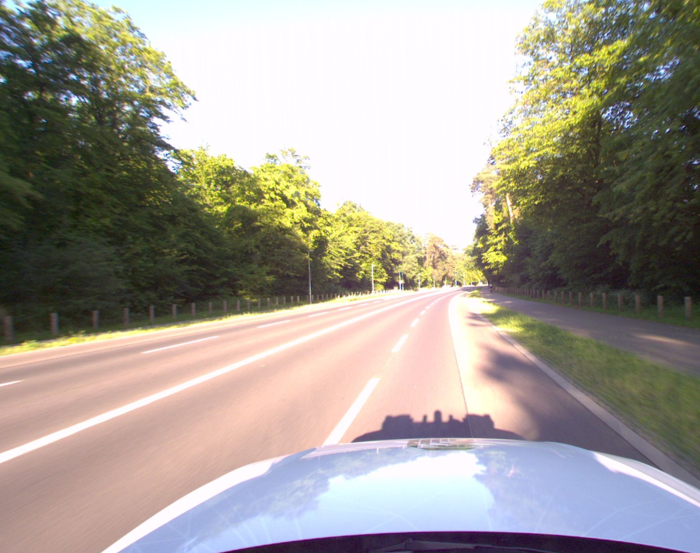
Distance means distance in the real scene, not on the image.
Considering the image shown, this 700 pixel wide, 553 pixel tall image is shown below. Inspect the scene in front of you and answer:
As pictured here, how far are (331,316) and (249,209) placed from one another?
68.2 ft

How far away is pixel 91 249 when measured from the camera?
2309 centimetres

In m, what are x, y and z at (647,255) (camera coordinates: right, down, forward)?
(12.12, -0.87, 14.48)

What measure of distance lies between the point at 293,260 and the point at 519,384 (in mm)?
35081

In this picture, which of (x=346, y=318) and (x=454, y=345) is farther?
(x=346, y=318)

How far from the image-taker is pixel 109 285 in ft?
69.5

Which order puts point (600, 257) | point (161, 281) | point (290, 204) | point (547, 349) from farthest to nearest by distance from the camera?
1. point (290, 204)
2. point (161, 281)
3. point (600, 257)
4. point (547, 349)

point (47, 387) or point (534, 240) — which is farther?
point (534, 240)

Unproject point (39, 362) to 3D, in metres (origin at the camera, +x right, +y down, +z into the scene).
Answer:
(-6.58, 1.88, 10.54)

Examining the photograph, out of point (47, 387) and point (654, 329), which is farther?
point (654, 329)

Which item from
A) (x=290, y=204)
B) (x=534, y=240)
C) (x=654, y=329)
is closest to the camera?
(x=654, y=329)

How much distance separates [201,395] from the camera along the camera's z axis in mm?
6491

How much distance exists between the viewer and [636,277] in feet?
53.6

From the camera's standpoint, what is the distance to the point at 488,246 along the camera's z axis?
6878 centimetres

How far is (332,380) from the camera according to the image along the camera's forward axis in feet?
23.0

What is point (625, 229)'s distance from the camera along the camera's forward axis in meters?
14.7

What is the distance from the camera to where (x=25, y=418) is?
592 cm

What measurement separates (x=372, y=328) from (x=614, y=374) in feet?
32.7

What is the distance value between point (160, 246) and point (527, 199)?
2241cm

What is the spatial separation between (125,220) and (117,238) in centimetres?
120

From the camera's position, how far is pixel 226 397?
6306 millimetres

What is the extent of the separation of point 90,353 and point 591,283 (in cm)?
2240

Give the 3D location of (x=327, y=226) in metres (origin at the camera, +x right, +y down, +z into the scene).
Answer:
(-2.20, -6.11, 52.41)
